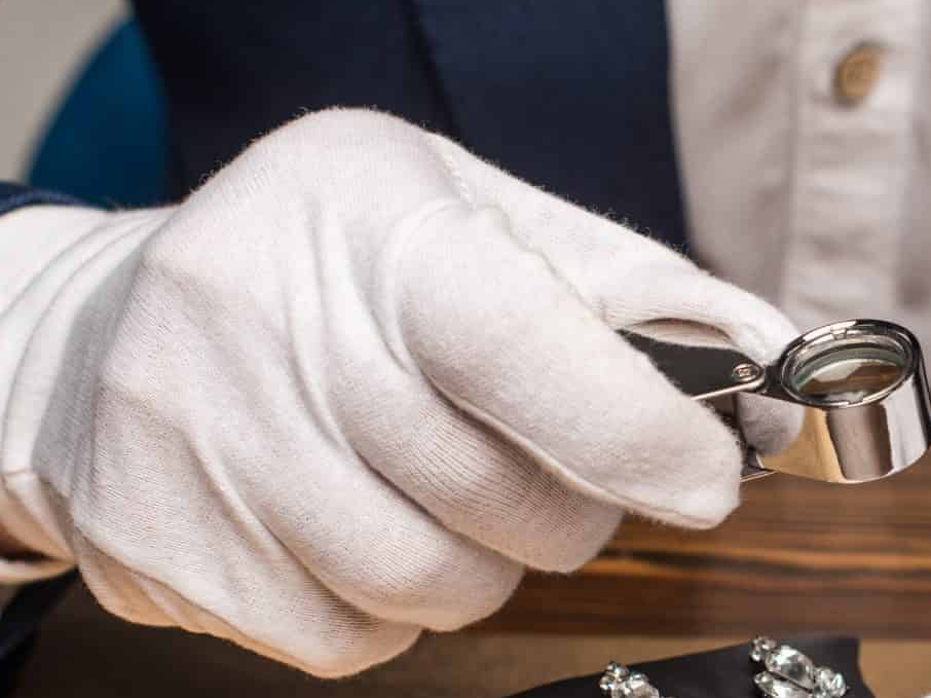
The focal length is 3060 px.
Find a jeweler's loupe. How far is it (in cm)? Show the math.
Position in the image: (832, 405)
Edges: (724, 420), (925, 390)
Size in the image = √((925 − 724)² + (420 − 390)²) = 203 px
Physical size ≈ 3.3 cm
Depth = focal length × physical size / size in the image = 3060 × 3.3 / 203 = 49.7 cm
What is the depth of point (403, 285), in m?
0.48
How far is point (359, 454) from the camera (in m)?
0.50
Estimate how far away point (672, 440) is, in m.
0.48
